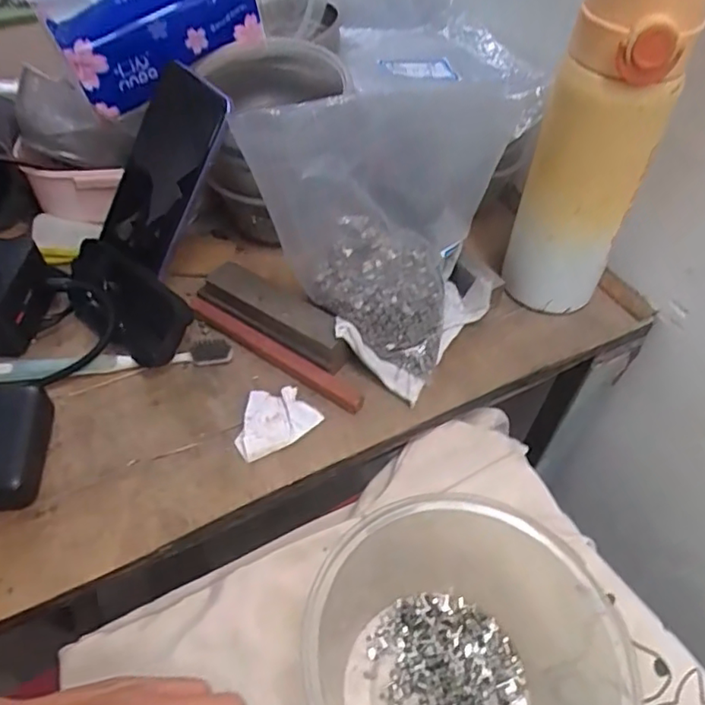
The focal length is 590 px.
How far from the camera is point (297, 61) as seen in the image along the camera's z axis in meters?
0.47

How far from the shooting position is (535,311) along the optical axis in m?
0.45

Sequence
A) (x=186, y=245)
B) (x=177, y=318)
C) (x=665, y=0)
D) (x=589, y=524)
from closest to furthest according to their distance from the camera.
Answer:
(x=665, y=0), (x=177, y=318), (x=186, y=245), (x=589, y=524)

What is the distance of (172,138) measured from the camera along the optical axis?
495 mm

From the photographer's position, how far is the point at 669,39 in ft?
0.96

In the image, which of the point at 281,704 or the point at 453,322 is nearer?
the point at 281,704

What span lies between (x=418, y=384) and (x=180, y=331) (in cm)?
16.1

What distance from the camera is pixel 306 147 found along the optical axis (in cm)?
34.2

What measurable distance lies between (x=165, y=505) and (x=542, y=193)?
11.98 inches

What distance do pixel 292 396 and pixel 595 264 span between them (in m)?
0.23

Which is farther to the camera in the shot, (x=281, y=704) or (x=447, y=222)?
(x=447, y=222)

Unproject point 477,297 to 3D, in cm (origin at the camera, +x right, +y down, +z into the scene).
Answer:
(8.9, -3.9, 42.0)

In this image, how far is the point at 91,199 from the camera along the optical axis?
464 mm

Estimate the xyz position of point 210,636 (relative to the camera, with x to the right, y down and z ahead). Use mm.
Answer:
(-77, 153, 319)

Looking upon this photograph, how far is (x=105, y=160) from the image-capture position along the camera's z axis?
44.3 centimetres

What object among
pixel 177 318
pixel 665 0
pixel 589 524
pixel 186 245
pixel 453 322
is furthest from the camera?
pixel 589 524

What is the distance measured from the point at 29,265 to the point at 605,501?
1.672 ft

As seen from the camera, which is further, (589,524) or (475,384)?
(589,524)

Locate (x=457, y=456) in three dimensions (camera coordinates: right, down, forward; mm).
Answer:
(71, 70, 398)

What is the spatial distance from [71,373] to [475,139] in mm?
308

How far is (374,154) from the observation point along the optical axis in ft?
1.21

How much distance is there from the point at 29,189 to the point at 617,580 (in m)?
0.51

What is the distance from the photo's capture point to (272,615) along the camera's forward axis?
32.4cm
